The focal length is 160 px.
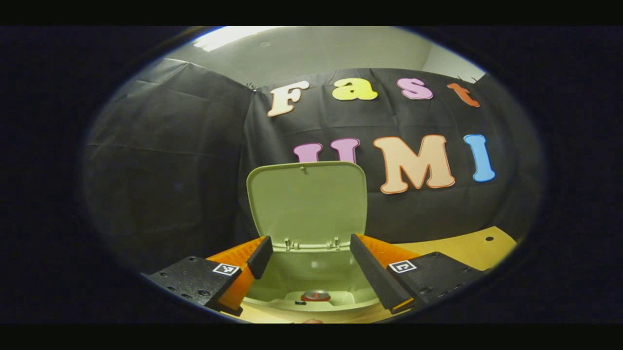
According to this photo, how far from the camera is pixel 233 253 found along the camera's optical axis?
0.099 meters

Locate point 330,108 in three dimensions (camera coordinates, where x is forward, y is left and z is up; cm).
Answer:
(71.2, -9.9, 40.1)

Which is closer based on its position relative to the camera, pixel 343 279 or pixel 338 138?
pixel 343 279

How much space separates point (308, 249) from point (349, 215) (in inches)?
4.16

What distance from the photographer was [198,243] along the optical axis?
485 millimetres

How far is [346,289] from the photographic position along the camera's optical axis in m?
0.260

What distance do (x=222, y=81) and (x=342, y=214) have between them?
3.460ft

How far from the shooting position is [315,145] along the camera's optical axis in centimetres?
69.7

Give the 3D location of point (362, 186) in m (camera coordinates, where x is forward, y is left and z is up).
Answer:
(0.229, -0.079, -0.017)

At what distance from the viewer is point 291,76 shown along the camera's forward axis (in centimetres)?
97.4

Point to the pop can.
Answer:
(316, 296)

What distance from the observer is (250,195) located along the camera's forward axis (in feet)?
0.808

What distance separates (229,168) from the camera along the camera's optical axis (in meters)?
0.735

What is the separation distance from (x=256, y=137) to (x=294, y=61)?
0.893 meters

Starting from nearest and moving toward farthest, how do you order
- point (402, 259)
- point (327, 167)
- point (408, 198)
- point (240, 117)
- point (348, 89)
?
point (402, 259) → point (327, 167) → point (408, 198) → point (348, 89) → point (240, 117)

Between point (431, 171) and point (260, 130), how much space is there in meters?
0.927

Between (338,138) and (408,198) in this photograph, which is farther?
(338,138)

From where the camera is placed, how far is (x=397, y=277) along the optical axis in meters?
0.057
